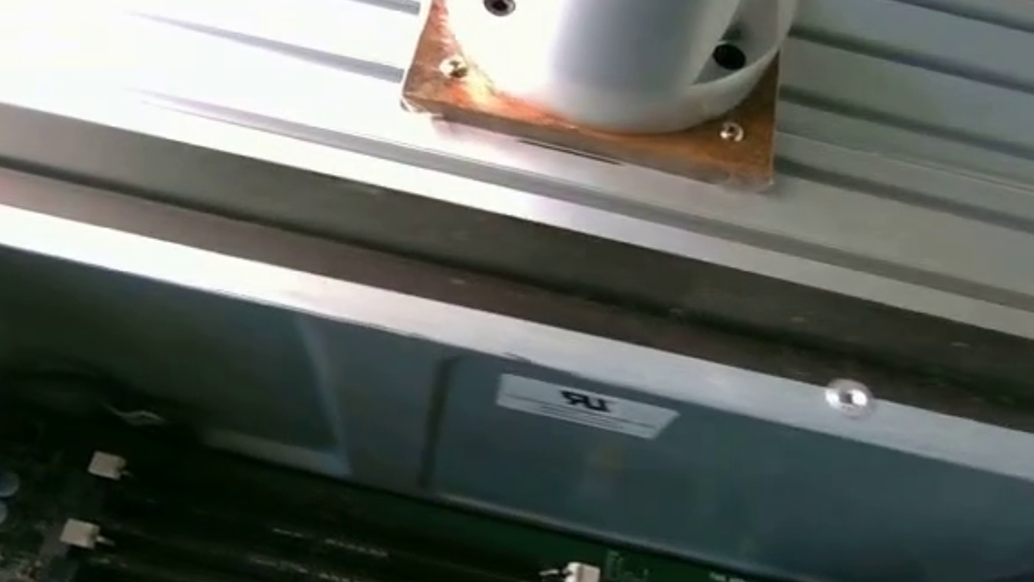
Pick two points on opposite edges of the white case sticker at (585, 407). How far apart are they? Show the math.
Physical size ≈ 3.1 cm
Edge pixels: (500, 389), (668, 426)
Size in pixels = sqrt((668 - 500)^2 + (426 - 389)^2) = 172 px
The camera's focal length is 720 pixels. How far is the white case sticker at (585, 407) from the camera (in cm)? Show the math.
Distance = focal length * physical size / size in pixels = 720 * 3.1 / 172 = 13.0 cm
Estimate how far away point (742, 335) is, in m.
0.088
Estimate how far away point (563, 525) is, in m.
0.219
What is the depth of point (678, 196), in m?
0.298
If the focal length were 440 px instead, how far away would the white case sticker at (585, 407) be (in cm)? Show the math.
Distance = focal length * physical size / size in pixels = 440 * 3.1 / 172 = 7.9 cm
